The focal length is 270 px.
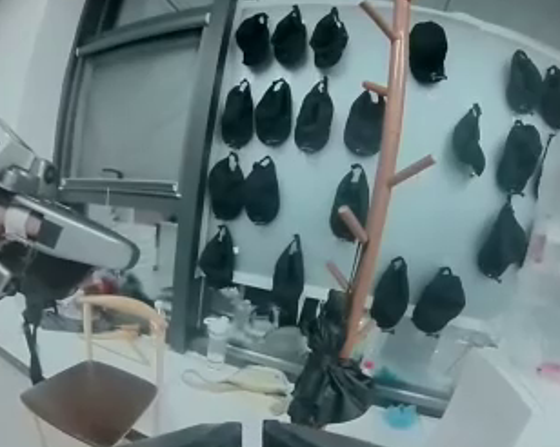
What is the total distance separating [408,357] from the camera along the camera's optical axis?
1.107 metres

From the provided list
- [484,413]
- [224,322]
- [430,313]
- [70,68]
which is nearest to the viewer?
[484,413]

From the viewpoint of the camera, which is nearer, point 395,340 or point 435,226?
point 435,226

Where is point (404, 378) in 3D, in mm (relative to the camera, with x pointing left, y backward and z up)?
(-603, -1102, -695)

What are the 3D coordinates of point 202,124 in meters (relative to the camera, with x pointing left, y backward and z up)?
(0.295, -1.066, 0.398)

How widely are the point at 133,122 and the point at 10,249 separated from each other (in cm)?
123.2

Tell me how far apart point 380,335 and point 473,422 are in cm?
72.5

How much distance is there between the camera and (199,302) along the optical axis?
1165mm

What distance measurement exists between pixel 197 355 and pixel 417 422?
98.0 centimetres

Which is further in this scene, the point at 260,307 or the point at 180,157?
the point at 260,307

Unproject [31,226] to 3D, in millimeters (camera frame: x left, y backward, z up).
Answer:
(181, -159, 7)

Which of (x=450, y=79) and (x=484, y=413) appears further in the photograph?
(x=450, y=79)

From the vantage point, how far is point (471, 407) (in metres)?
0.469

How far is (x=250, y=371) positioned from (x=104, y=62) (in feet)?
5.588

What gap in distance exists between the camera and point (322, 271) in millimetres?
1073

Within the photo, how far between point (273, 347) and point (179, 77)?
132.6 centimetres

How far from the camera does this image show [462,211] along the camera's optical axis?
961mm

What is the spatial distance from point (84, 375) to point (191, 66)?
133.4 cm

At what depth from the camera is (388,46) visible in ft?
3.374

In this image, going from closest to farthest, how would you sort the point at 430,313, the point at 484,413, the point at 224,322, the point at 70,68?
1. the point at 484,413
2. the point at 430,313
3. the point at 224,322
4. the point at 70,68

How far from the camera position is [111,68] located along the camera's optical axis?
4.109 feet

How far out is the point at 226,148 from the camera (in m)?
1.150

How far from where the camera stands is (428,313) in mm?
926
